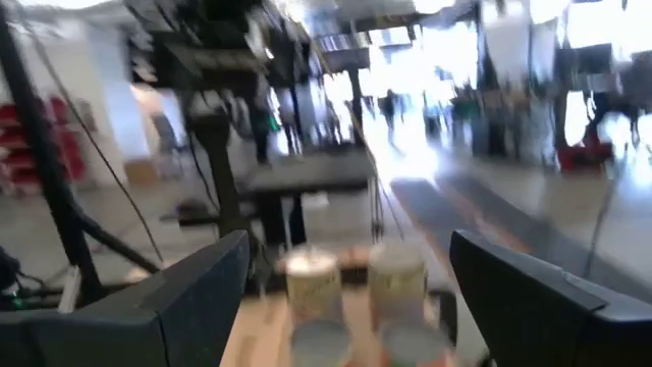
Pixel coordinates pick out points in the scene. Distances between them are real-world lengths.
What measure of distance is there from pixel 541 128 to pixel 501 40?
1.19 m

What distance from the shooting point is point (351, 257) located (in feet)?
2.92

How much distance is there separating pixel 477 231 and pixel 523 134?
7.176 ft

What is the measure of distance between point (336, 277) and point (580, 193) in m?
3.75

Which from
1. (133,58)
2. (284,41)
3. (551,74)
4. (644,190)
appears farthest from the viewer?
(551,74)

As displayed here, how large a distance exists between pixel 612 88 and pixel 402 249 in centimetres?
439.8

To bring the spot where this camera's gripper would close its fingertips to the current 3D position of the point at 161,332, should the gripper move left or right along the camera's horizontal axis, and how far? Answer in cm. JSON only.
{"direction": "left", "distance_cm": 4.0}

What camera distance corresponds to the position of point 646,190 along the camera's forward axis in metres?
3.11

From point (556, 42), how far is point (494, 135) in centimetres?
120.7

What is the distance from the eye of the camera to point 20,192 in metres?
4.92

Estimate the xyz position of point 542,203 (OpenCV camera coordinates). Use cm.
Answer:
(203.7, 16.5, 304.5)

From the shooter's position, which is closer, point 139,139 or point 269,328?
point 269,328

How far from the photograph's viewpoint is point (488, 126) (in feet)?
14.29

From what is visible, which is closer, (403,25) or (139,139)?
(403,25)

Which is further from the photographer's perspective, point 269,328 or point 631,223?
point 631,223

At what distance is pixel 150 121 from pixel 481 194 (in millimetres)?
4526

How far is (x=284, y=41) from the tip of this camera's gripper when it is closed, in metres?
0.29

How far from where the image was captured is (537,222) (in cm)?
270.0

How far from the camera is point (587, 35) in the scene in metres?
3.51

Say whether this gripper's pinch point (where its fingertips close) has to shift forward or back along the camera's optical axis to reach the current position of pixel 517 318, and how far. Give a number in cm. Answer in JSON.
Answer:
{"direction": "back", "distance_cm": 3.3}

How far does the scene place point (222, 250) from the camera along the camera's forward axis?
89 millimetres

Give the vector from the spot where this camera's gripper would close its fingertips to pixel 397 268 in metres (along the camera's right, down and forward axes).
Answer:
(0.073, 0.075, 0.262)

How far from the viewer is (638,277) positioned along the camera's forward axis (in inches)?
76.55

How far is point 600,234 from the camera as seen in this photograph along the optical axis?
7.967 ft

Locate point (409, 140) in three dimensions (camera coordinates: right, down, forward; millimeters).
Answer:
(1223, -645, 4706)

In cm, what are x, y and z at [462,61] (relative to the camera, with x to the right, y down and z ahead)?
(183.4, -163.3, 433.9)

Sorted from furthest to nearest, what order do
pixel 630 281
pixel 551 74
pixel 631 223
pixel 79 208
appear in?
pixel 551 74 > pixel 631 223 > pixel 630 281 > pixel 79 208
